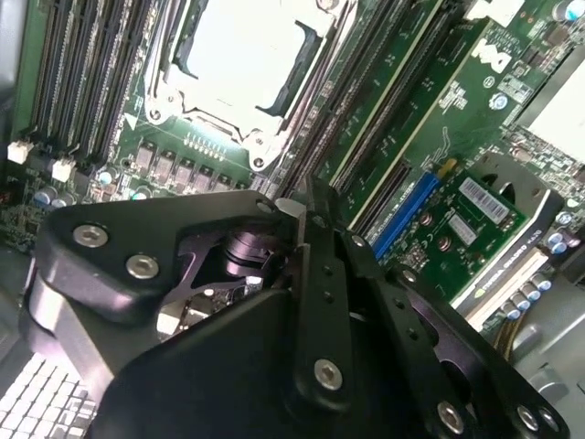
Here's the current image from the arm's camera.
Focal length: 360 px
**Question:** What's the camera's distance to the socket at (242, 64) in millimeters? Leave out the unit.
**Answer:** 161

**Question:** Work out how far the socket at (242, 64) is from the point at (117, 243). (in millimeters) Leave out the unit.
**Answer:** 114

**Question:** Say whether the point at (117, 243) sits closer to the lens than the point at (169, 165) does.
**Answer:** Yes.

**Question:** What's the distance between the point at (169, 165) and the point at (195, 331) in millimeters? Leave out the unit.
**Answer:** 131

